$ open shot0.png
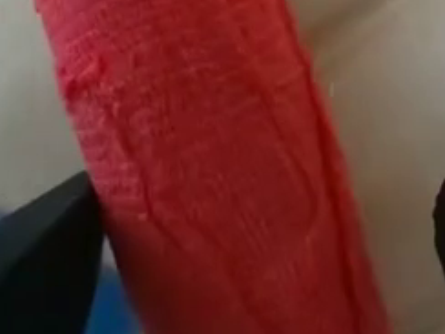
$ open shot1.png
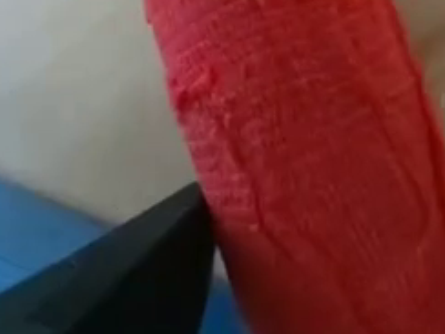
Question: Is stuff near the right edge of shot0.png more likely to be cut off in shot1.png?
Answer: yes

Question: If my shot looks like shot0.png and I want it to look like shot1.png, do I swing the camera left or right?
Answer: left

